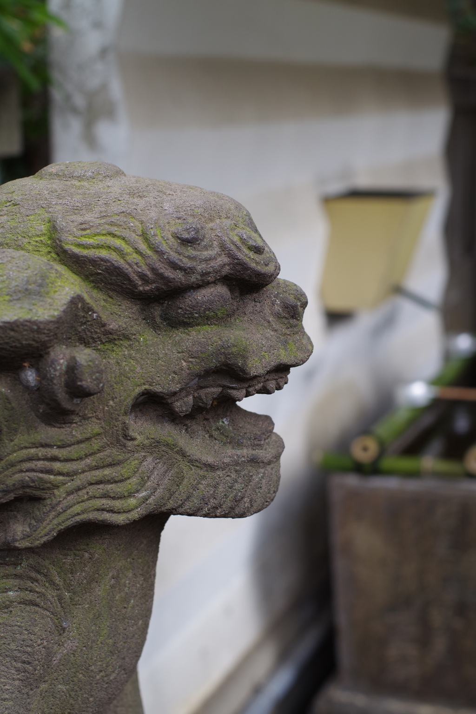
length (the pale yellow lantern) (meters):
0.33
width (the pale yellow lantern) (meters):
0.21
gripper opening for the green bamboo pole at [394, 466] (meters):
0.04
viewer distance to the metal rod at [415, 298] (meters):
2.86
